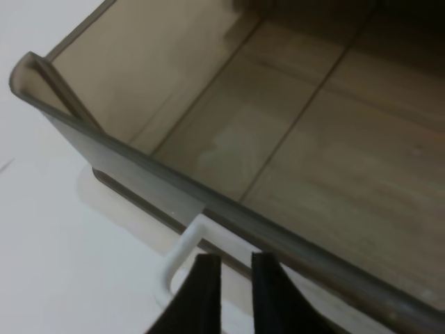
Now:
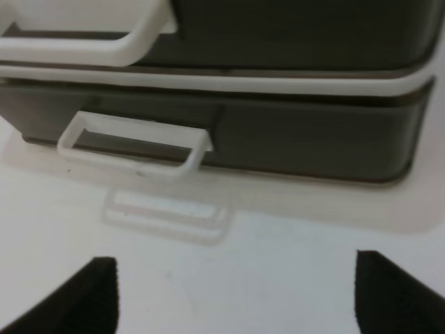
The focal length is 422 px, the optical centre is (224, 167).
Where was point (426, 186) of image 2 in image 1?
out of view
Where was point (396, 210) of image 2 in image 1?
out of view
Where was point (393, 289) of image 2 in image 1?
on the gripper
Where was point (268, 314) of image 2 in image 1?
out of view
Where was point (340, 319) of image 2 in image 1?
out of view
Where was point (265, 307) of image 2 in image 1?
out of view
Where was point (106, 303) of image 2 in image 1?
on the gripper
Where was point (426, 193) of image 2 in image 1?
out of view
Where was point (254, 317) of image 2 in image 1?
out of view
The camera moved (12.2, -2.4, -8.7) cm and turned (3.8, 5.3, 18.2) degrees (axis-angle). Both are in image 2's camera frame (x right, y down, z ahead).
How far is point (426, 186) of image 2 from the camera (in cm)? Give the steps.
Match in image 1: out of view, so can't triangulate
Estimated depth ≈ 26.3 cm
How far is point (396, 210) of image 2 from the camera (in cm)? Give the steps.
Match in image 1: out of view, so can't triangulate
Estimated depth ≈ 26.1 cm
